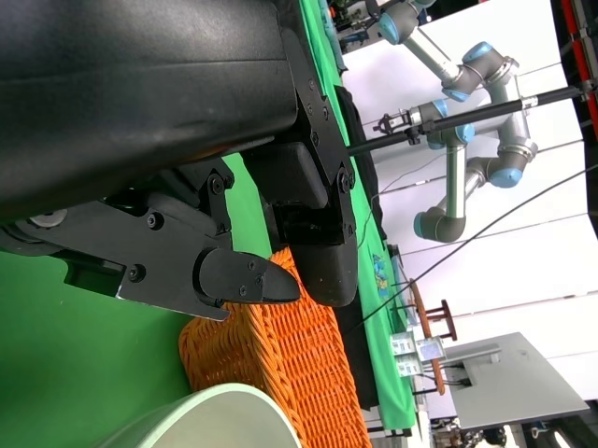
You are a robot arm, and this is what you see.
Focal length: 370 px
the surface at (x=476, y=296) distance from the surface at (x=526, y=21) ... 1.49 m
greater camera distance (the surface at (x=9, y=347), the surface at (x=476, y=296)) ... the surface at (x=476, y=296)
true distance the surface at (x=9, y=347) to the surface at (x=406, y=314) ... 1.35 m
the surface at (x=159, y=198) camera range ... 0.09 m
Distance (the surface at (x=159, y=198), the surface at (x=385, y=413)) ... 0.93 m
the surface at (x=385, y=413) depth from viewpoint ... 0.87 m
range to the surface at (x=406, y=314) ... 1.38 m
